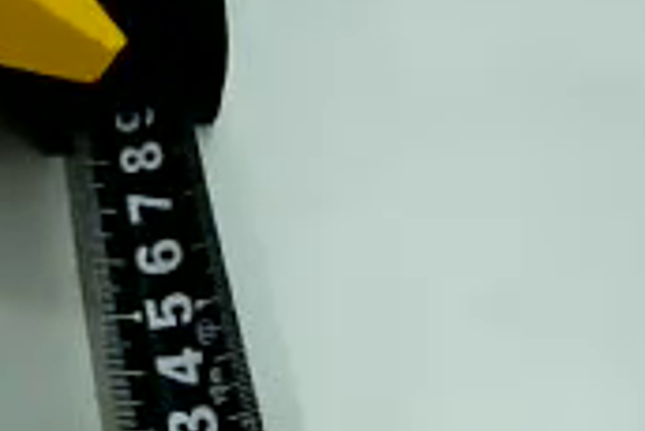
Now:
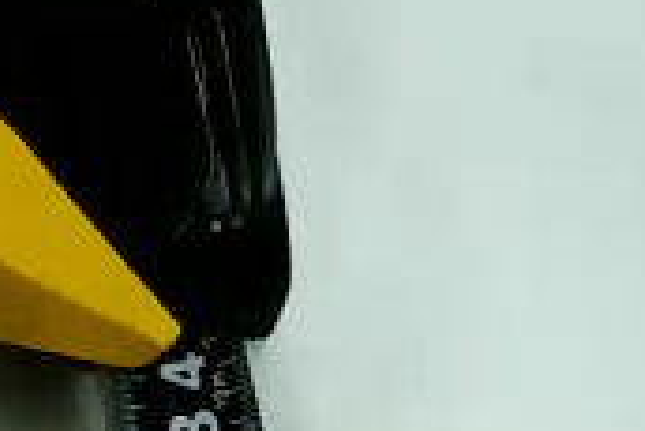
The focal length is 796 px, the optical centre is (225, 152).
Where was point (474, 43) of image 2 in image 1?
out of view
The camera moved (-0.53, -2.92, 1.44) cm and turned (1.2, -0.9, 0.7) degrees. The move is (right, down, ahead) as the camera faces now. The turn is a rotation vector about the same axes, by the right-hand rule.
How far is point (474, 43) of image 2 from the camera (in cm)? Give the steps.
In image 1: out of view, so can't triangulate
Estimated depth ≈ 16.7 cm
